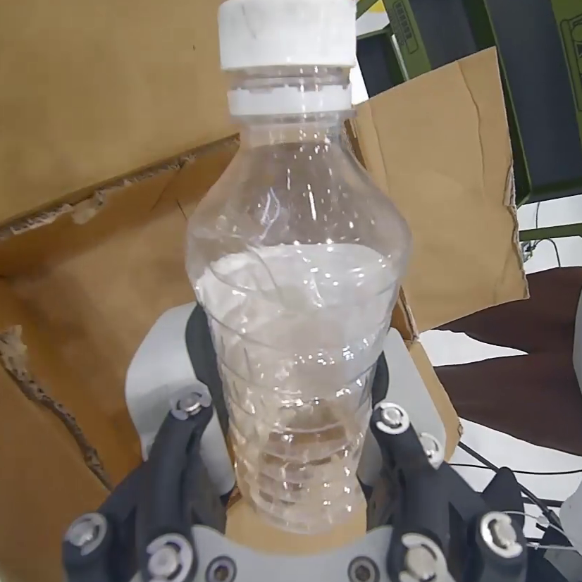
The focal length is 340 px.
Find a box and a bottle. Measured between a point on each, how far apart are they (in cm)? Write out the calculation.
Box: at (46, 129), depth ≈ 15.7 cm
Bottle: at (297, 254), depth ≈ 8.3 cm
Gap in the image plane ≈ 14.7 cm
Depth gap = 15.7 − 8.3 = 7.4 cm
Distance = √(gap in the image plane² + depth gap²) = √(14.7² + 7.4²) = 16.5 cm
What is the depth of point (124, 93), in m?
0.17
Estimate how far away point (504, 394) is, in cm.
70.4
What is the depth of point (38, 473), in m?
0.18
